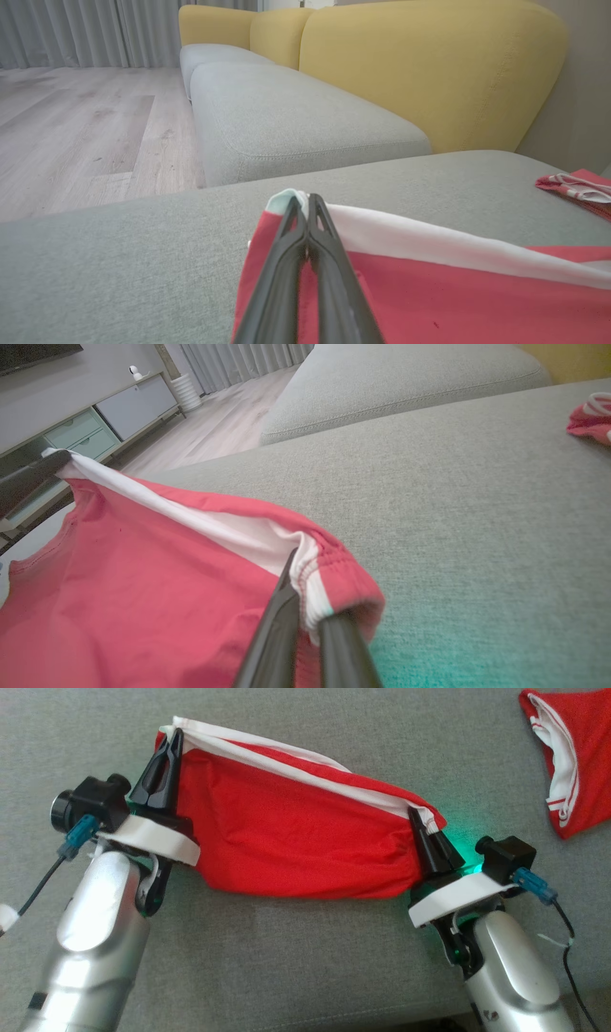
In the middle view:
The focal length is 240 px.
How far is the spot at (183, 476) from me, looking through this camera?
318 millimetres

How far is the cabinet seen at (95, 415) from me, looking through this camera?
1734 millimetres

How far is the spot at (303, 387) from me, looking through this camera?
541 millimetres

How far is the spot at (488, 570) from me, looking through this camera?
107 millimetres

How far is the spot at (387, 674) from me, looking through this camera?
91 millimetres

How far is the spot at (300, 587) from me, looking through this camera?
77 millimetres

